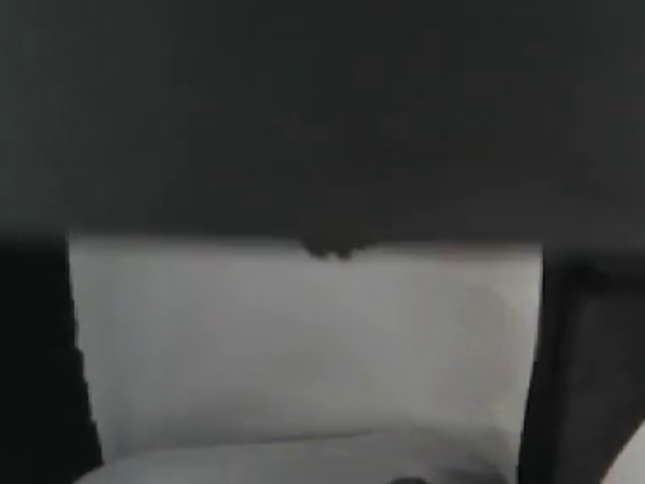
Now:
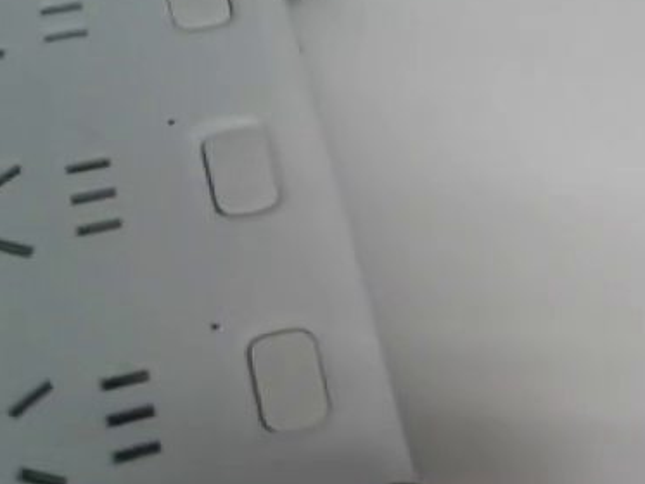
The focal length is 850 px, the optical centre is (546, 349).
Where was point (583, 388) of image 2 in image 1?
out of view
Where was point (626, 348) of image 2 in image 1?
out of view
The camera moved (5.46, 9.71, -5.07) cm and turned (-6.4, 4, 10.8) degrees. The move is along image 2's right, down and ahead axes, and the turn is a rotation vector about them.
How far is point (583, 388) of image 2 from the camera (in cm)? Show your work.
Same point in image 1: out of view, so can't triangulate
Estimated depth ≈ 17.8 cm
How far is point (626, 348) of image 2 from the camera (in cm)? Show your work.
Same point in image 1: out of view, so can't triangulate
Estimated depth ≈ 18.2 cm
